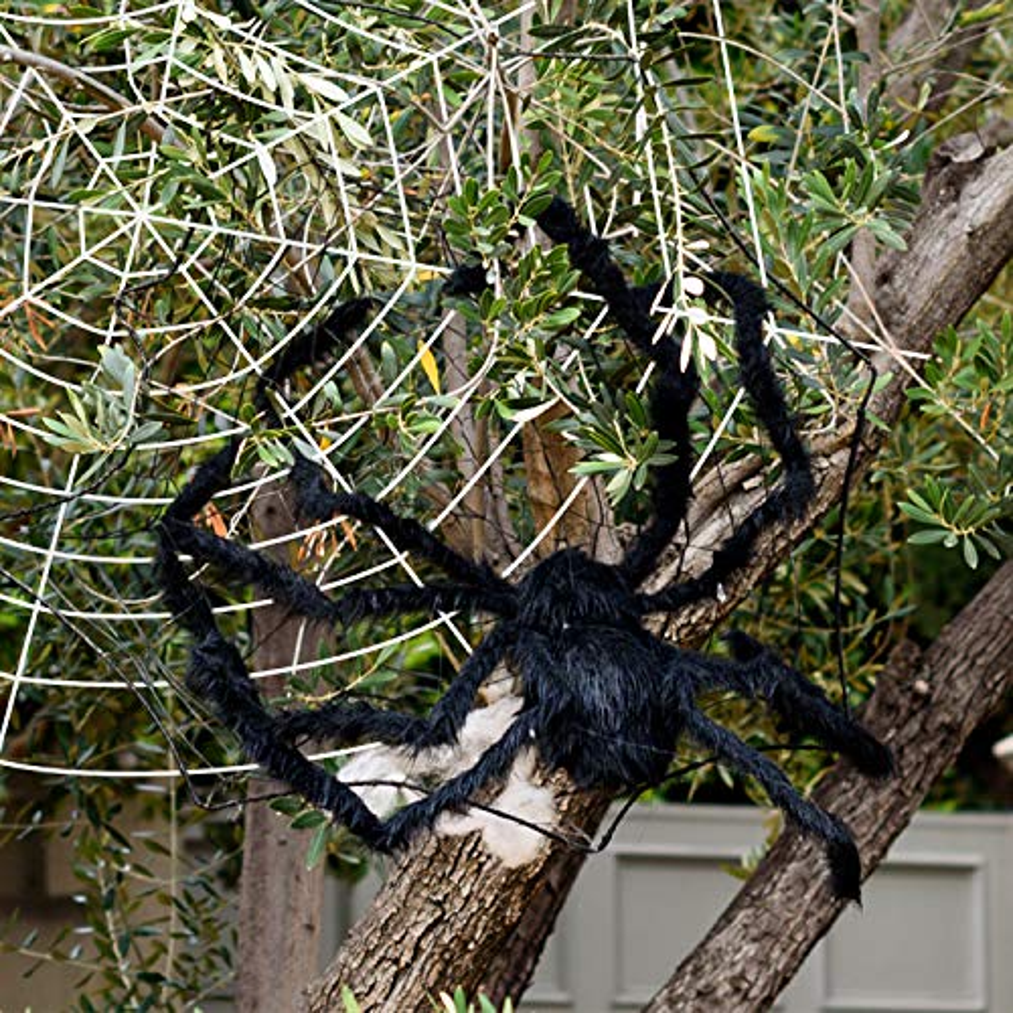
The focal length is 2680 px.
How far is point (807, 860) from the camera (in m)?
4.476
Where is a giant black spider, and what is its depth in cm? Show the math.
Location: (541, 618)
Opposite edges: (183, 625), (870, 734)
Size in the image = sqrt((870 - 183)^2 + (734 - 625)^2) = 696 px
Actual size ≈ 80.0 cm
Distance = focal length * actual size / size in the image = 2680 * 80.0 / 696 = 308.0 cm
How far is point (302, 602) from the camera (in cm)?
308.7
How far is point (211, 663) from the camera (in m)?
3.043
